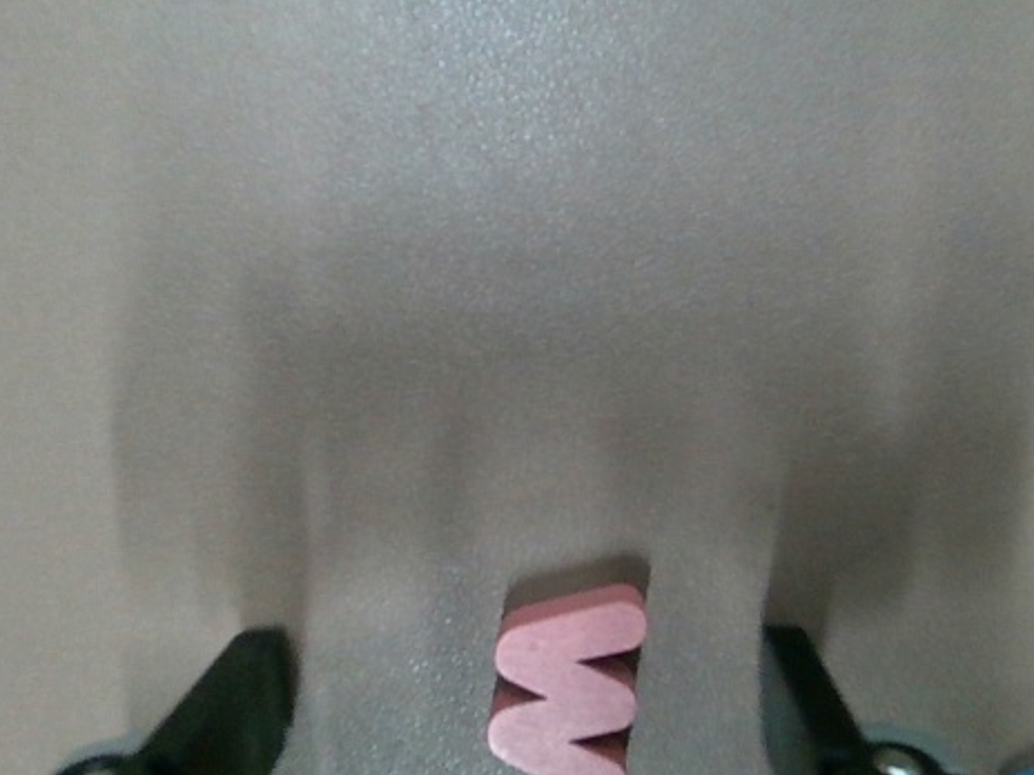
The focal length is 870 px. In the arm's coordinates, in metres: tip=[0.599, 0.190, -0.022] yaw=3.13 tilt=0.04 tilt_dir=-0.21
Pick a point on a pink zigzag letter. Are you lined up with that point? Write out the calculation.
Pink zigzag letter: pixel (547, 640)
Spot straight below the gripper: (523, 644)
Gap right in the image ≈ 0.006 m
Gap up in the image ≈ 0.011 m
Image right, in the arm's axes = (cos(yaw), sin(yaw)) = (cos(3.13), sin(3.13)) = (-1.000, 0.012)
Image up, in the arm's axes = (-sin(yaw), cos(yaw)) = (-0.012, -1.000)
Move = gap right * image right + gap up * image up = 0.006 * (-1.000, 0.012) + 0.011 * (-0.012, -1.000) = (-0.006, -0.011) m
Goal = tip + move = (0.599, 0.190) + (-0.006, -0.011) = (0.593, 0.179) m
Distance to move = sqrt((-0.006)^2 + (-0.011)^2) = 0.013 m
Lined up (within 0.02 m)? 0.013 < 0.02, so yes
